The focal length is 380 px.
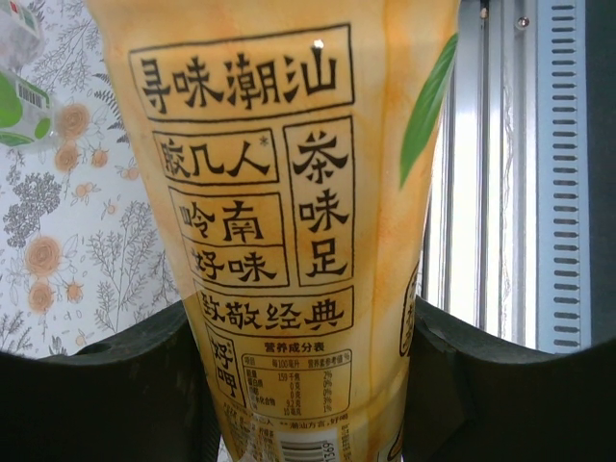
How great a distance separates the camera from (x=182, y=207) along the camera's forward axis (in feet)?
0.203

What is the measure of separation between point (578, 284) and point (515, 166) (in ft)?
0.363

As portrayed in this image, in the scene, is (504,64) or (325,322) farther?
(504,64)

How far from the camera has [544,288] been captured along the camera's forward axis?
1.024 feet

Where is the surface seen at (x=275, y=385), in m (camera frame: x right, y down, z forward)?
(-0.006, 0.031, 0.075)

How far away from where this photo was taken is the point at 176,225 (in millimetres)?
66

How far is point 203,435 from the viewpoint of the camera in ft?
0.313

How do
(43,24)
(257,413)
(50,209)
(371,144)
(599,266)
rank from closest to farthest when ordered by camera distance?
(371,144), (257,413), (599,266), (50,209), (43,24)

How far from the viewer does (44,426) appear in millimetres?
44

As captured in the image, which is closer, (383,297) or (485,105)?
(383,297)

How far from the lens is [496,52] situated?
34.6cm

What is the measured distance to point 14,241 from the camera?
395 millimetres

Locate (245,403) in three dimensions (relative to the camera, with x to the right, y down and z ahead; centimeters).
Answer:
(-1.3, 3.7, 8.1)

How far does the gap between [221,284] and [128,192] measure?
14.16 inches

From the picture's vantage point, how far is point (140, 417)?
65mm

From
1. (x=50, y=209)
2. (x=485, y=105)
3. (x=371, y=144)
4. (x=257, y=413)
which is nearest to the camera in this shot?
(x=371, y=144)

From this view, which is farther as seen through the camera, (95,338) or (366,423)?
(95,338)

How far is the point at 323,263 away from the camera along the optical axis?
0.064 metres

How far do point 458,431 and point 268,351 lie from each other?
3.9 cm

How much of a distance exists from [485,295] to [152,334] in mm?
303

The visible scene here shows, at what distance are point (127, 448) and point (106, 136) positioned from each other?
40.3 centimetres

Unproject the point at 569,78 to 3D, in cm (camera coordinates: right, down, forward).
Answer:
(23.6, -13.6, 33.2)

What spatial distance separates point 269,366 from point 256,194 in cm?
3.5
